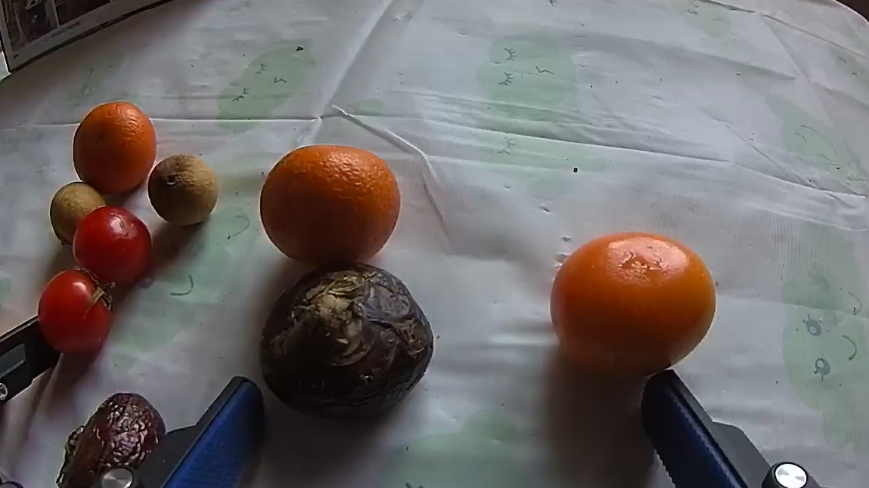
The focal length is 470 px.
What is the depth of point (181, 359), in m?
0.119
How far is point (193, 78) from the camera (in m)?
0.208
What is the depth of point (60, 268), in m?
0.137
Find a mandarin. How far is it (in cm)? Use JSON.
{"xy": [329, 204], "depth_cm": 11.4}
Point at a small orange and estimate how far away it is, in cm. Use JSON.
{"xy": [631, 304], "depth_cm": 9.5}
